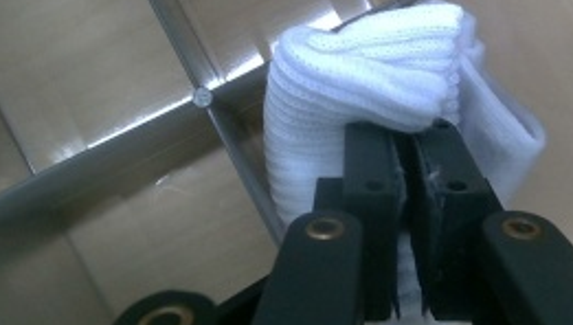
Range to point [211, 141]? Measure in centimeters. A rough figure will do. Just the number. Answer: 15
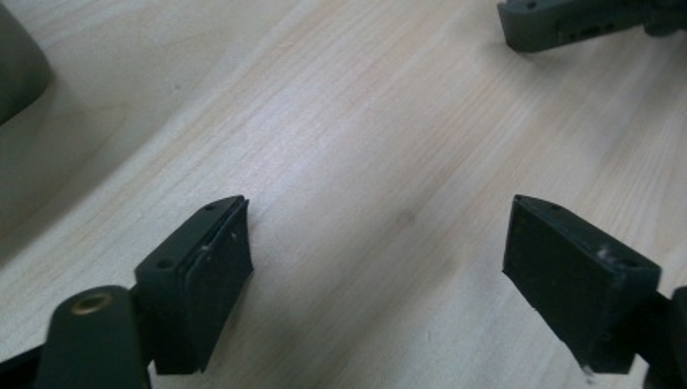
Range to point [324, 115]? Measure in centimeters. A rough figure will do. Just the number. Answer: 12
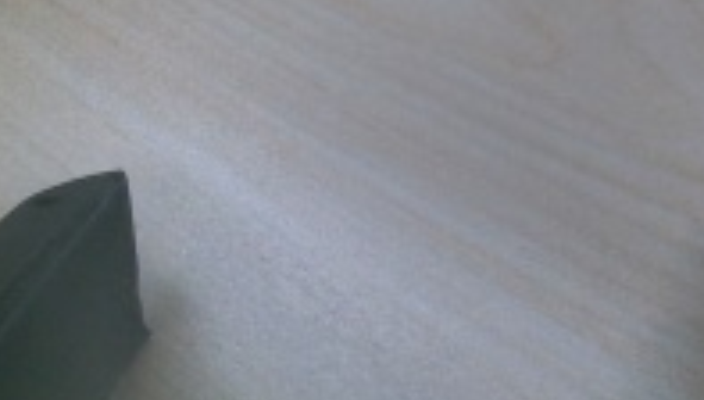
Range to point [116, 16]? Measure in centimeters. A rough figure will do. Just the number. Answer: 13
